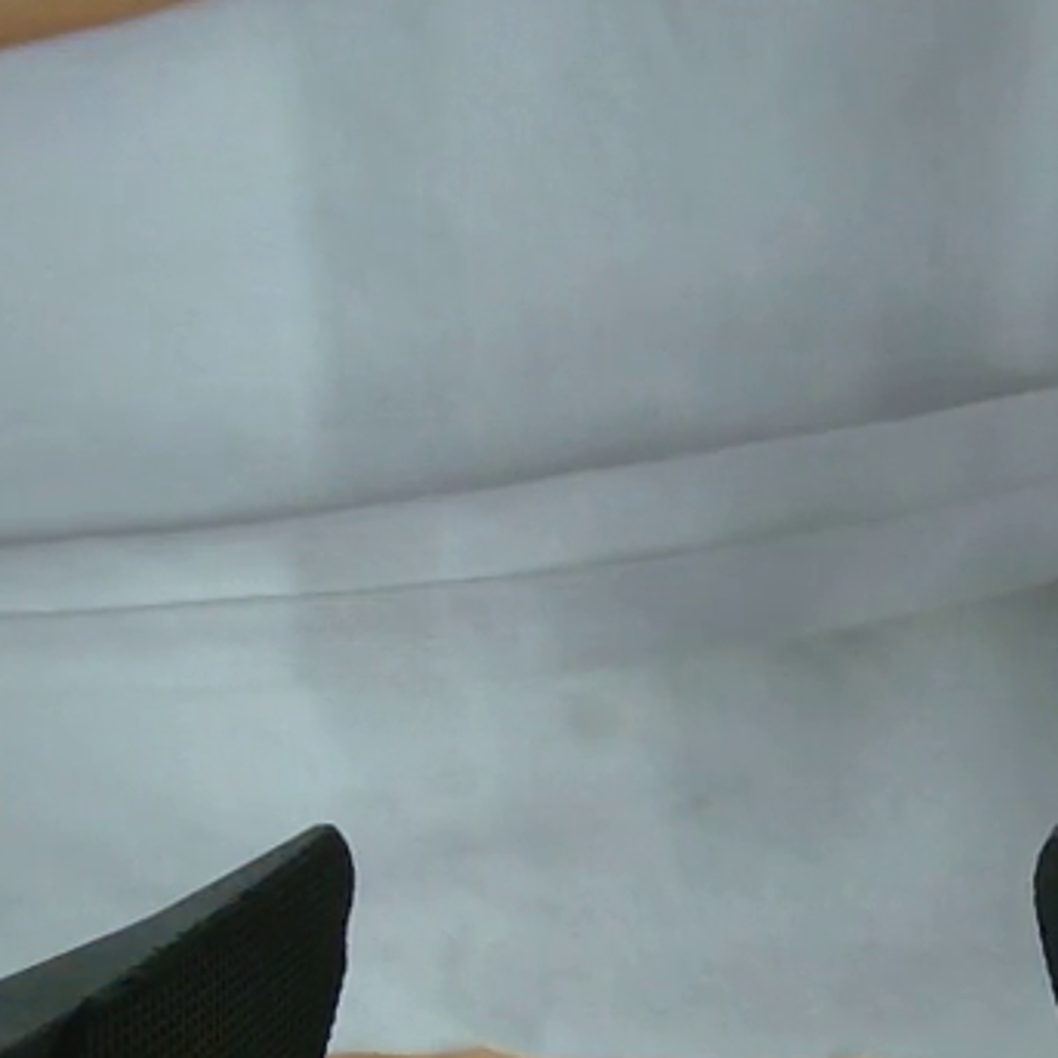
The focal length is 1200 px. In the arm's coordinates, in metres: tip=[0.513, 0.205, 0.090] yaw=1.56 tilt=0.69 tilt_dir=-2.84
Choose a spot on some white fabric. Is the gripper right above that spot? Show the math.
White fabric: at (522, 421)
Spot straight below the gripper: (791, 733)
Gap right in the image: about -0.048 m
Gap up in the image: about 0.054 m
Image right, in the arm's axes = (cos(yaw), sin(yaw)) = (cos(1.56), sin(1.56)) = (0.011, 1.000)
Image up, in the arm's axes = (-sin(yaw), cos(yaw)) = (-1.000, 0.011)
Move = gap right * image right + gap up * image up = -0.048 * (0.011, 1.000) + 0.054 * (-1.000, 0.011) = (-0.055, -0.047) m
Goal = tip + move = (0.513, 0.205) + (-0.055, -0.047) = (0.458, 0.158) m
Distance to move = sqrt((-0.055)^2 + (-0.047)^2) = 0.072 m
Lined up (within 0.02 m)? 0.072 >= 0.02, so no
